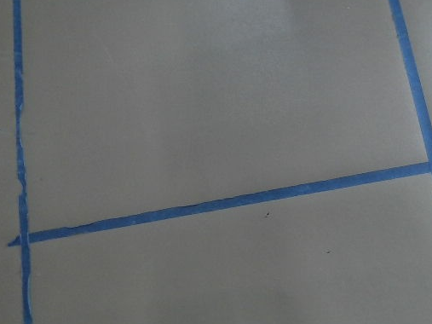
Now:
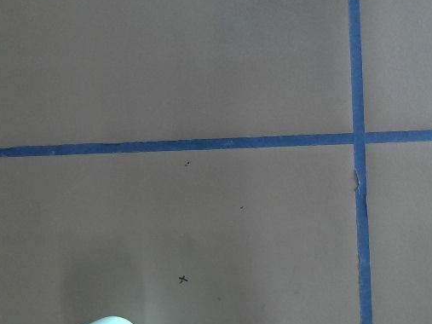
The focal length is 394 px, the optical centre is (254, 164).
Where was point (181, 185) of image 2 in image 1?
[264, 237]
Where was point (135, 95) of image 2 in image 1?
[207, 155]
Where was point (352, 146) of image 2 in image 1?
[430, 174]
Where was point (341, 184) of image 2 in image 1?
[426, 214]
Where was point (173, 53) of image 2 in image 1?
[238, 111]
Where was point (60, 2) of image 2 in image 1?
[127, 81]
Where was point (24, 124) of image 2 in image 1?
[103, 198]
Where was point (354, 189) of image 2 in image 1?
out of view
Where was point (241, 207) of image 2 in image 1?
[328, 252]
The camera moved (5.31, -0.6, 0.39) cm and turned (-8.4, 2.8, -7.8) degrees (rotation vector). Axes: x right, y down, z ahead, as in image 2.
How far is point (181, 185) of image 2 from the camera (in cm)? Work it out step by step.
In image 1: (264, 237)
Lens distortion: small
Without the rotation = (264, 237) rotated by (8.4, -2.8, 7.8) degrees = (239, 178)
Shift in x = 239 - 181 = 58 px
Pixels from centre = 239 - 254 = -15 px
Depth = (focal length * move right - pixels from centre * move ahead) / shift = (394 * 5.31 - (-15) * 0.39) / 58 = (2092.14 - (-5.85)) / 58 = 2097.99 / 58 = 36.2 cm
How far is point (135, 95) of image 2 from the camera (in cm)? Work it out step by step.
In image 1: (207, 155)
Lens distortion: small
Without the rotation = (207, 155) rotated by (8.4, -2.8, 7.8) degrees = (192, 89)
Shift in x = 192 - 135 = 57 px
Pixels from centre = 192 - 254 = -62 px
Depth = (focal length * move right - pixels from centre * move ahead) / shift = (394 * 5.31 - (-62) * 0.39) / 57 = (2092.14 - (-24.18)) / 57 = 2116.32 / 57 = 37.1 cm
